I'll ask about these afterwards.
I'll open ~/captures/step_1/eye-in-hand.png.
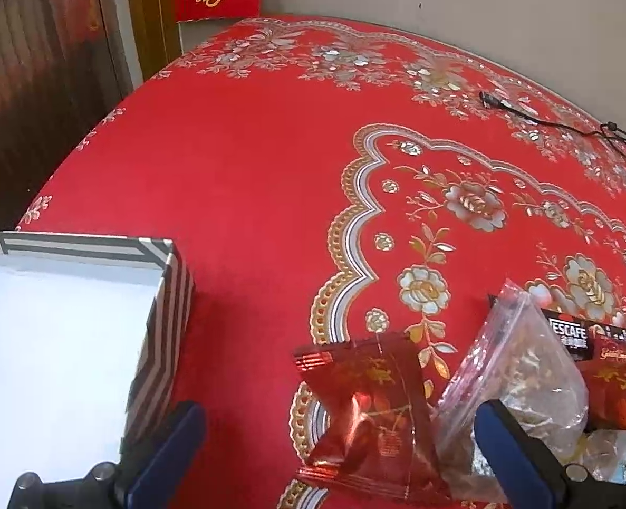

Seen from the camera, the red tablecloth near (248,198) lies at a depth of 177 millimetres.
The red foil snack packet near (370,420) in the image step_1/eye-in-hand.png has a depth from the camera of 83 millimetres.
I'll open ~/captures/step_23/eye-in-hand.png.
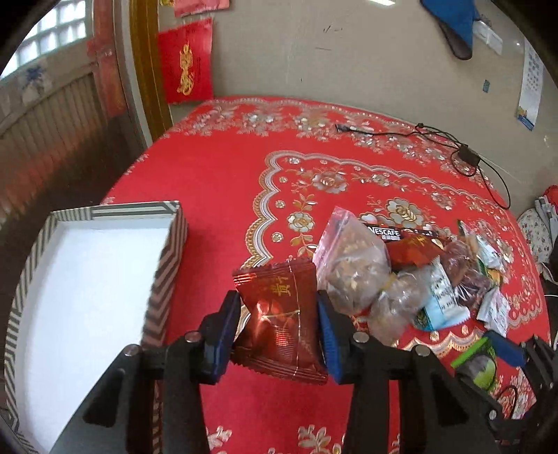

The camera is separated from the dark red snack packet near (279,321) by 88 millimetres.
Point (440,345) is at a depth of 138 millimetres.
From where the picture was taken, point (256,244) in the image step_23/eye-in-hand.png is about 198 millimetres away.
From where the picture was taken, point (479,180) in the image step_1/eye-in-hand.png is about 207 millimetres away.
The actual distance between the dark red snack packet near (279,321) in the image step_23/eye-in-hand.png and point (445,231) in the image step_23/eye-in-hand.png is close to 271 millimetres.
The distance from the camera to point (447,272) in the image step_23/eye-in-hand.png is 152 millimetres.
